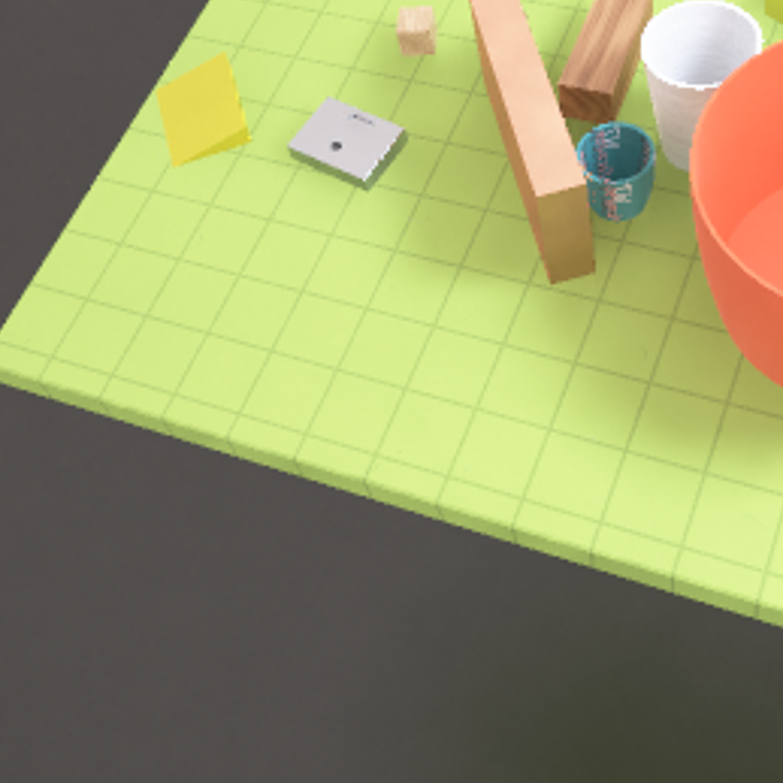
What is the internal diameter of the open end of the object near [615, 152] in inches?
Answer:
1.9 inches
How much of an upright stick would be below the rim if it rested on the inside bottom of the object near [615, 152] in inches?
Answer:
1.9 inches
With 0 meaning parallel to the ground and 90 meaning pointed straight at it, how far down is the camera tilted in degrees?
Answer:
59°
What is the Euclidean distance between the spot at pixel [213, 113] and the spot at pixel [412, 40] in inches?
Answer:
6.6 inches
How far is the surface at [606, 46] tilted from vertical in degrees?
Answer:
90°
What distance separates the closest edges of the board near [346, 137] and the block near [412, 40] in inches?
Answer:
2.8 inches
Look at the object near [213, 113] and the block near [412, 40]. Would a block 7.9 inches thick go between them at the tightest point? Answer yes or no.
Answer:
No
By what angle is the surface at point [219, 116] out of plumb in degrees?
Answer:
75°
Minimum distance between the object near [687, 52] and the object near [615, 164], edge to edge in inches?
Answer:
0.6 inches
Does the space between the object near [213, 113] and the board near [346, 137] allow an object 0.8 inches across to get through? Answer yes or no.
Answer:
Yes
